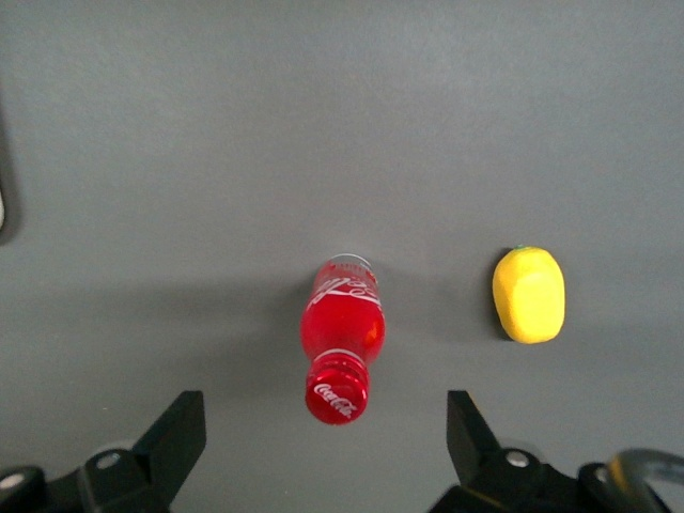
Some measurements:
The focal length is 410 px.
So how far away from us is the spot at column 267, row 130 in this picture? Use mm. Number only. 332
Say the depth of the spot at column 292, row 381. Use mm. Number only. 374
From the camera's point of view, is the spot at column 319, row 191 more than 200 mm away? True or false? true
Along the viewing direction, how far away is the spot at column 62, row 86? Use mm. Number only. 325
